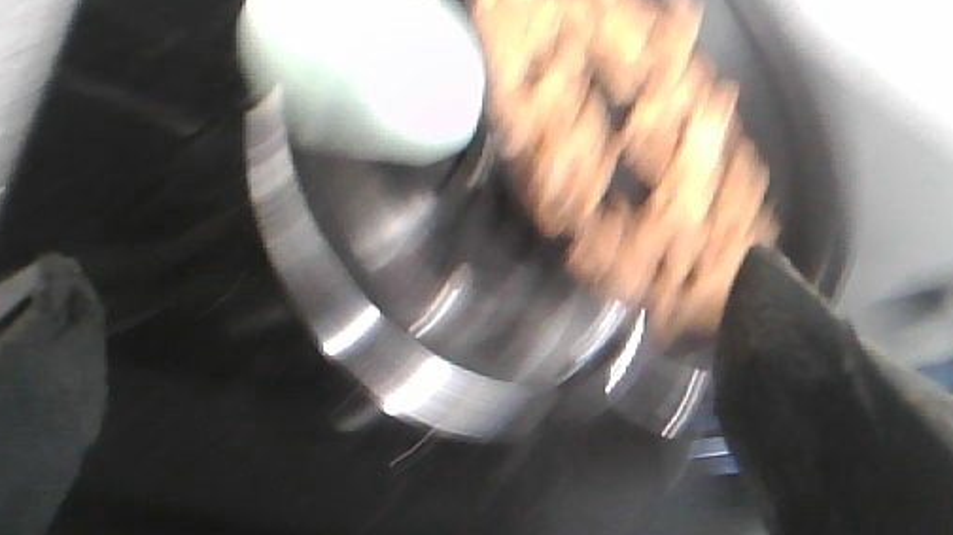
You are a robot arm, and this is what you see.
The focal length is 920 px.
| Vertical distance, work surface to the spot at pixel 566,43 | 7 centimeters |
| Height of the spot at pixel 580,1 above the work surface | 7 centimeters |
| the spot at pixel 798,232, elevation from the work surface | 8 centimeters |
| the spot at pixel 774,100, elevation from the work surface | 8 centimeters |
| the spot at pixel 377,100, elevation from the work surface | 12 centimeters |
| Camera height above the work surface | 24 centimeters |
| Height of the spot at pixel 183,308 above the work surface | 0 centimeters |
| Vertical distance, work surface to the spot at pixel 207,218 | 0 centimeters |
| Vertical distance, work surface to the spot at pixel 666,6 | 7 centimeters |
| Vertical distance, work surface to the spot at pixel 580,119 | 7 centimeters |
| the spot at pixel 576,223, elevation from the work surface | 7 centimeters |
